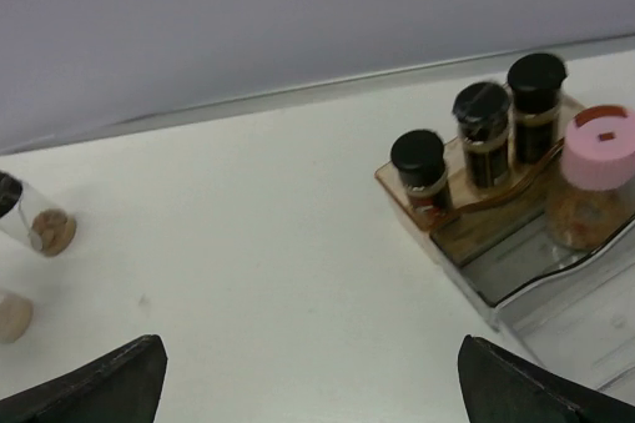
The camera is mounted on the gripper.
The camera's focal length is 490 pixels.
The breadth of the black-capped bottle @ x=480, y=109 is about 3.7 cm.
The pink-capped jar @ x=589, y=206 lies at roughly 34.6 cm from the camera.
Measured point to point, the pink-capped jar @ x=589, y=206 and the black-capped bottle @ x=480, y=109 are 10.4 cm apart.
